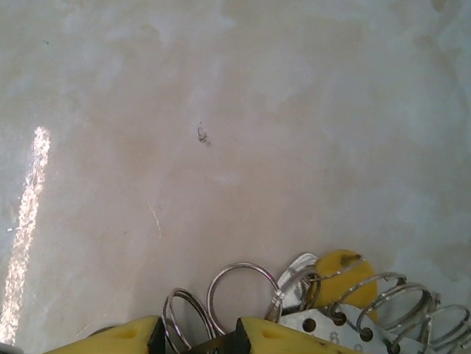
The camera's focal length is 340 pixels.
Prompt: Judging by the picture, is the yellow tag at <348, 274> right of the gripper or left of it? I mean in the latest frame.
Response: right

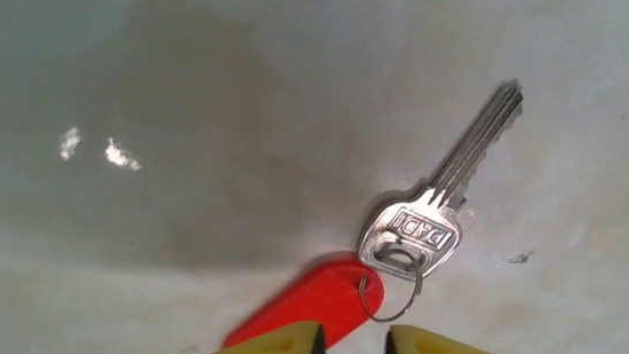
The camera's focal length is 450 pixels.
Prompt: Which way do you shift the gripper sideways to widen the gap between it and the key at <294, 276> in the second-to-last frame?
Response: left

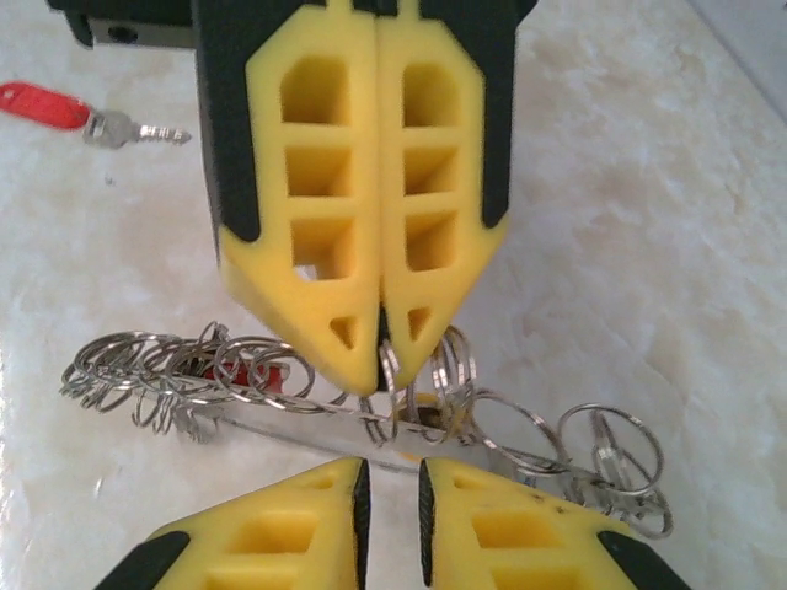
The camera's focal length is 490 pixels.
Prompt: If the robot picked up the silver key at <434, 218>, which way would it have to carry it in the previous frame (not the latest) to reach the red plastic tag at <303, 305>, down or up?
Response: down

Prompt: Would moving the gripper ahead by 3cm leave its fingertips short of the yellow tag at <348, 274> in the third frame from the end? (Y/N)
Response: N

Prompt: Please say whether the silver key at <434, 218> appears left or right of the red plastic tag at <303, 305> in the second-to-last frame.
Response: right

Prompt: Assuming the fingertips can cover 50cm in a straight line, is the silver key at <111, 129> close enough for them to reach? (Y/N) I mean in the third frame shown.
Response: Y

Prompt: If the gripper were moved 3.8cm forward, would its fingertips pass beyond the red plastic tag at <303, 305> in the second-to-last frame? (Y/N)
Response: Y

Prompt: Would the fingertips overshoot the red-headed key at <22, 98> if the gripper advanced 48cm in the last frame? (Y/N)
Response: Y

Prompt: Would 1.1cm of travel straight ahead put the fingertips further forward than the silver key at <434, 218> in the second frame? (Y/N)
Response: N

